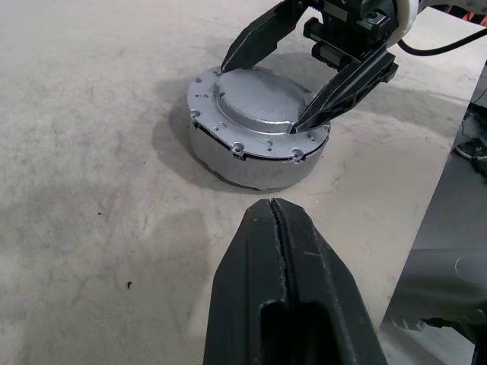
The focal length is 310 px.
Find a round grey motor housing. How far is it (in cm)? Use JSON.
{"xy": [246, 110], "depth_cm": 18.0}
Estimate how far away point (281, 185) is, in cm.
19.1
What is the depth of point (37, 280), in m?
0.140
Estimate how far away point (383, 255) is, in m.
0.176
